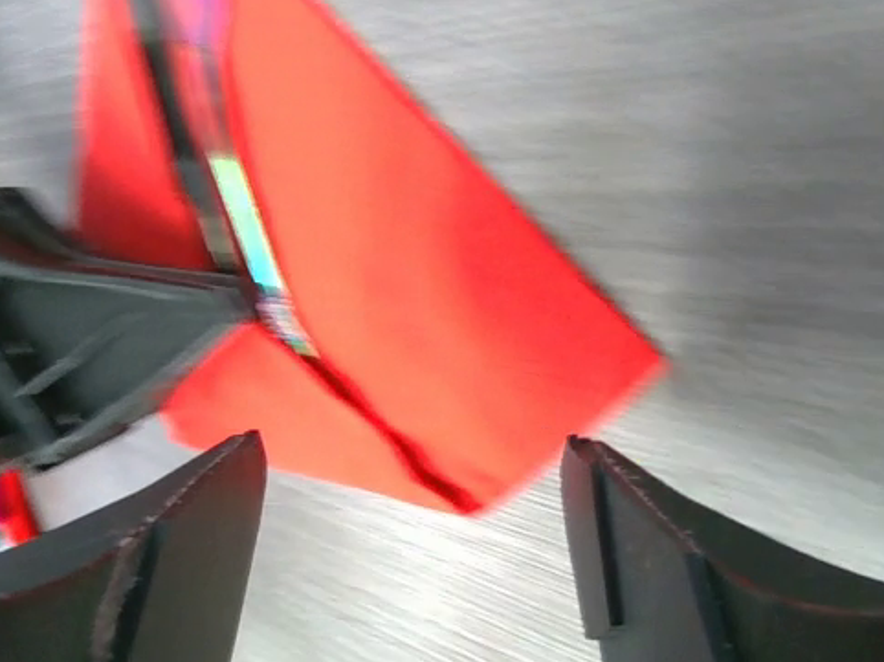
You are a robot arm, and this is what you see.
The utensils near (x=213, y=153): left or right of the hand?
Left.

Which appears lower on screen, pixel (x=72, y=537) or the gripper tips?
In the photo, pixel (x=72, y=537) appears lower than the gripper tips.

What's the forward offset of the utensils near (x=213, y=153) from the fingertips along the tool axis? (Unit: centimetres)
10.8 centimetres along the approach axis.

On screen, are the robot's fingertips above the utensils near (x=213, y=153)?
No.

